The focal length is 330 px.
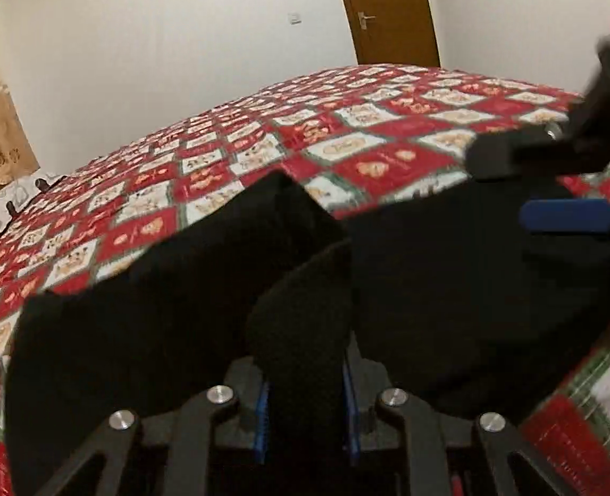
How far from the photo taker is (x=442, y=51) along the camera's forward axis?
2.40 meters

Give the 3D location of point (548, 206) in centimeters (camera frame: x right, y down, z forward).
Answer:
(12.5, -2.2, 13.3)

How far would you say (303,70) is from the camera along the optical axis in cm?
223.4

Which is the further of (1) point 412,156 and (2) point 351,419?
(1) point 412,156

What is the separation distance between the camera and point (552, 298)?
0.12 m

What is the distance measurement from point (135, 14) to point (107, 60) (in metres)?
0.38

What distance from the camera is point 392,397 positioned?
0.07 m

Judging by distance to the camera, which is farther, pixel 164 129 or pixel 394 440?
pixel 164 129

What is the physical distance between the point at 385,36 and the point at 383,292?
9.393ft

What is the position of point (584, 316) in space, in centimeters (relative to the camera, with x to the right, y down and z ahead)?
(13.5, 3.3, 11.2)

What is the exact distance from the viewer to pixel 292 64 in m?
2.18

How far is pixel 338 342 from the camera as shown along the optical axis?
3.72 inches

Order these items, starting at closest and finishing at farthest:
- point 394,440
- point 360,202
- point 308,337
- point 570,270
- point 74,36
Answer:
1. point 394,440
2. point 308,337
3. point 570,270
4. point 360,202
5. point 74,36

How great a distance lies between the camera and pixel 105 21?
4.955 ft

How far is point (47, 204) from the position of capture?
2.450ft

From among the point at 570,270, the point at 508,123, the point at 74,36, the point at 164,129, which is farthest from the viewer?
the point at 74,36

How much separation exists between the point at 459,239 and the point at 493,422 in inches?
5.00

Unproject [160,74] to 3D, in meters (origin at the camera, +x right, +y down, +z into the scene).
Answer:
(-0.994, -1.193, 1.852)

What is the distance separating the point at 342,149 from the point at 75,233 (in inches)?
15.92

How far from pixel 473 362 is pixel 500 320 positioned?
0.088ft

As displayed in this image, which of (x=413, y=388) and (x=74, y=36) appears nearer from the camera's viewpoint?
(x=413, y=388)

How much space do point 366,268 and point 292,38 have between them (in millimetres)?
2500

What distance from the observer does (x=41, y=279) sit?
0.31m
